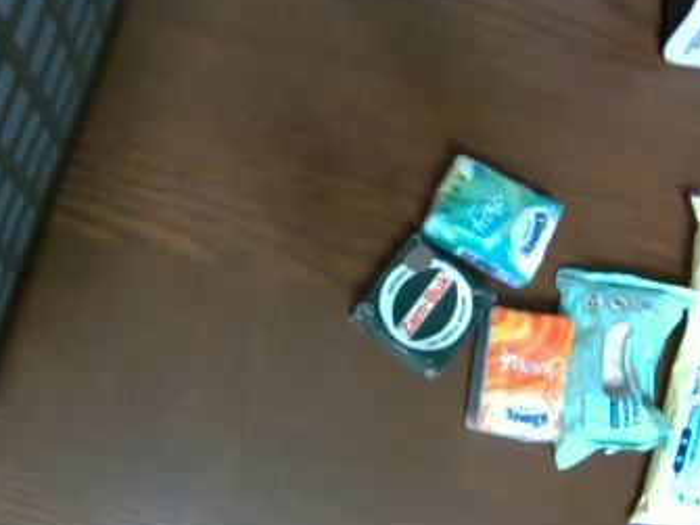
Find the true width of the green packet at (423, 310).
The true width of the green packet at (423, 310) is 6.2 cm.
What's the depth to the green packet at (423, 310)?
Looking through the camera, the green packet at (423, 310) is about 40.4 cm away.
